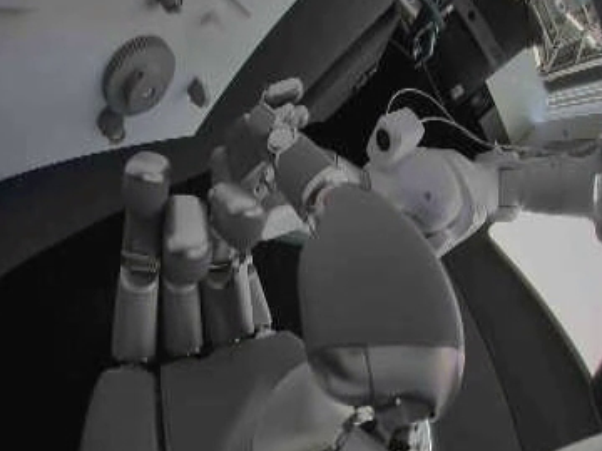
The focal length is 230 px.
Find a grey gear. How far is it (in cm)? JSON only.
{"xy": [136, 74], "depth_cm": 13.4}
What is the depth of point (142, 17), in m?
0.116
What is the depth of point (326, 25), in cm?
36.8
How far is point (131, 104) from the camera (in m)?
0.144
